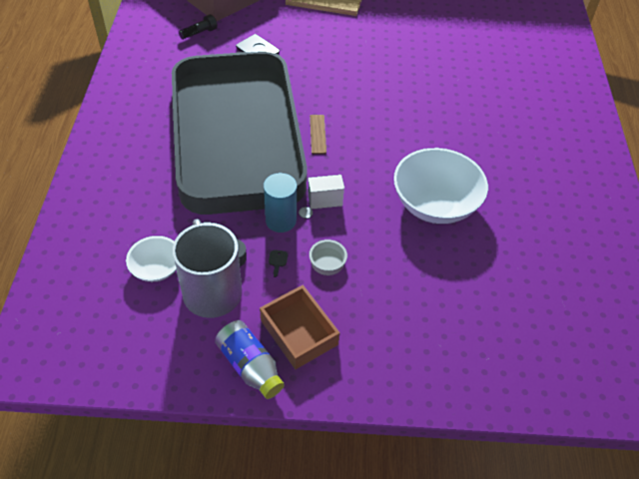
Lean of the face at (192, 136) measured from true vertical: 90°
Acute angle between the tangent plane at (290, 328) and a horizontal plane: 0°
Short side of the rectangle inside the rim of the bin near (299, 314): 64mm
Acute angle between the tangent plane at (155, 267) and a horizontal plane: 0°
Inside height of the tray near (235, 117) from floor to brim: 34mm
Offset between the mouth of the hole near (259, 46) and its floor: 4mm
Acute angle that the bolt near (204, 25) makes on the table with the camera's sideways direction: 39°
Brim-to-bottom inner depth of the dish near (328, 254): 13mm
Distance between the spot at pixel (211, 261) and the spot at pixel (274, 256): 97mm
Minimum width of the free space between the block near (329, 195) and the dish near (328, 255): 80mm
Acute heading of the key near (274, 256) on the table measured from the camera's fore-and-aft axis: 5°
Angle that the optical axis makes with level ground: 52°
